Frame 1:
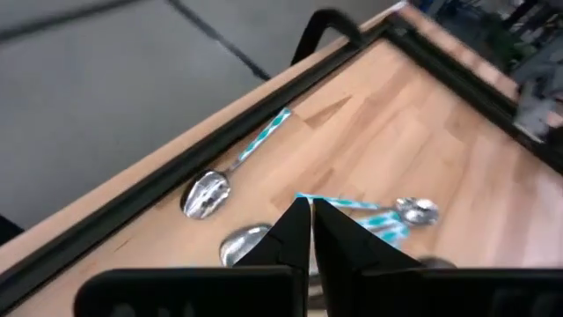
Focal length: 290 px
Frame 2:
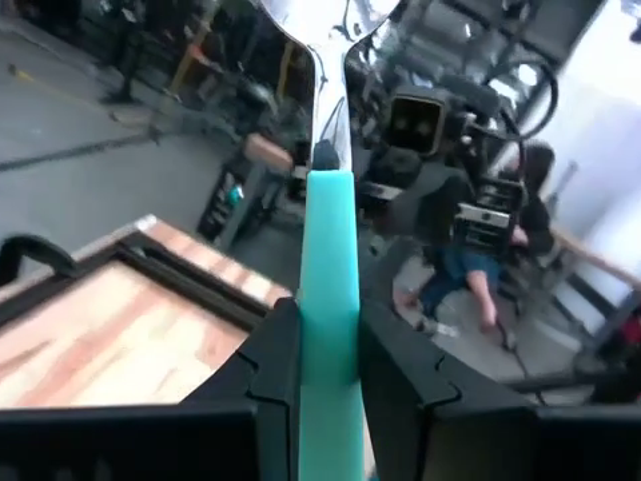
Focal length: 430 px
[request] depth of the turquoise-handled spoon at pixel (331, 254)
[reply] 10.2 cm
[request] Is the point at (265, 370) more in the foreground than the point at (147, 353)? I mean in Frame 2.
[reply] yes
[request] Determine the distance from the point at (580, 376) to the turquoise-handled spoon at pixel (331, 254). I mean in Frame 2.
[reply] 64.8 cm
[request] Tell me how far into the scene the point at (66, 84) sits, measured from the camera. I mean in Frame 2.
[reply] 385.4 cm
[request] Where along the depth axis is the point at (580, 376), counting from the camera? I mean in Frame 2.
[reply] 61.5 cm
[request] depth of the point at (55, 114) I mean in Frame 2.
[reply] 316.5 cm
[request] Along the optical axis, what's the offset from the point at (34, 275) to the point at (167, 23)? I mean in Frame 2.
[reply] 343.1 cm
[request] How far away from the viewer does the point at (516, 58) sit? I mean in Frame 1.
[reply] 225.4 cm
